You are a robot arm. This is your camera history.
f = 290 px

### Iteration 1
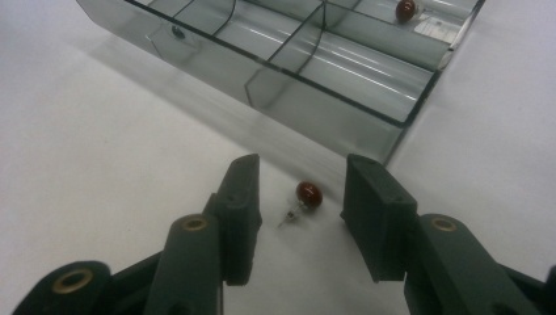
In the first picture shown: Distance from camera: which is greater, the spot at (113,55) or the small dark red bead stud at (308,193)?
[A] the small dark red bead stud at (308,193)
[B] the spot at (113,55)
[B] the spot at (113,55)
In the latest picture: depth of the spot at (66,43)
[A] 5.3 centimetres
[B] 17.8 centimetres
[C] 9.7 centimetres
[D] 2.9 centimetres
[B] 17.8 centimetres

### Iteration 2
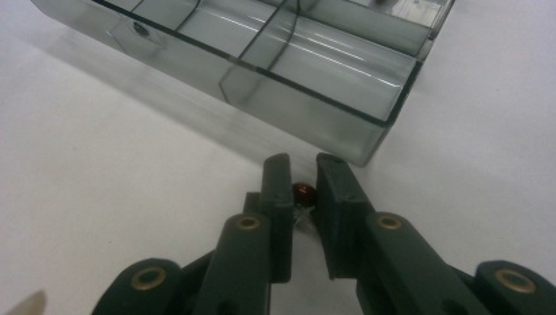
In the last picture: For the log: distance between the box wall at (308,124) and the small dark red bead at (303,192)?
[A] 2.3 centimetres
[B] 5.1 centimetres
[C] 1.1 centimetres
[A] 2.3 centimetres
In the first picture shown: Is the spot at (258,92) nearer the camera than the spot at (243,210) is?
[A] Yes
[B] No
[B] No

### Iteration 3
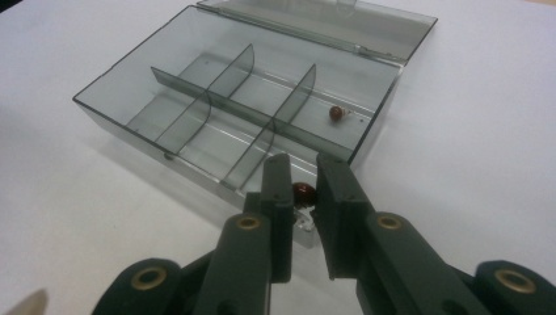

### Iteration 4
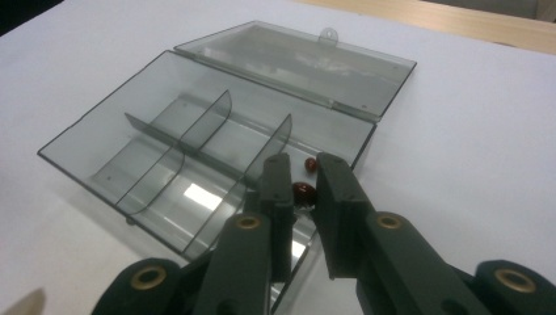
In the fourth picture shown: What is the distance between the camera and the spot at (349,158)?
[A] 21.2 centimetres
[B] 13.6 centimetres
[A] 21.2 centimetres
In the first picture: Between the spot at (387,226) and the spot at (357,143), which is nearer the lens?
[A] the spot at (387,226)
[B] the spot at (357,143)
[A] the spot at (387,226)
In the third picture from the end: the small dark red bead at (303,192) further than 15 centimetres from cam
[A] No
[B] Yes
[A] No
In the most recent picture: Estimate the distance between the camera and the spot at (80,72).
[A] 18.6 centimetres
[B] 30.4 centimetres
[B] 30.4 centimetres
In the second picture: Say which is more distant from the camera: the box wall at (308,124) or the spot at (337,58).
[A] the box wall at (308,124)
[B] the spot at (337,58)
[B] the spot at (337,58)
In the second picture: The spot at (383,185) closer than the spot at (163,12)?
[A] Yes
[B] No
[A] Yes
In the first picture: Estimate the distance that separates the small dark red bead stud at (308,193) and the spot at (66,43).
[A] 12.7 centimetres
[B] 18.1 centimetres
[B] 18.1 centimetres
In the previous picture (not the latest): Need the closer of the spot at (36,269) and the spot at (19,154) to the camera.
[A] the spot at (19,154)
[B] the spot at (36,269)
[B] the spot at (36,269)
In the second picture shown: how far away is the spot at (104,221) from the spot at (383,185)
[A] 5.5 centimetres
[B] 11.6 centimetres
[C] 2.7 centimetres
[B] 11.6 centimetres
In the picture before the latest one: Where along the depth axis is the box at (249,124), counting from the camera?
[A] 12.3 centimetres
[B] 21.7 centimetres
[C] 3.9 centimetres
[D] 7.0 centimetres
[B] 21.7 centimetres
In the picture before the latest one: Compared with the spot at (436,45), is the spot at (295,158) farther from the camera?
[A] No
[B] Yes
[A] No
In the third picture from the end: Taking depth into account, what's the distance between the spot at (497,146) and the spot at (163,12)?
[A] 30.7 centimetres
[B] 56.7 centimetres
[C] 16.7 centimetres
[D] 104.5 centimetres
[C] 16.7 centimetres
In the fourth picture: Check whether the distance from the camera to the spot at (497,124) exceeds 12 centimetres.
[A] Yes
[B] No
[A] Yes
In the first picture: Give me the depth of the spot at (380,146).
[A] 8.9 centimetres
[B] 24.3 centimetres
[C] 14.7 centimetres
[A] 8.9 centimetres
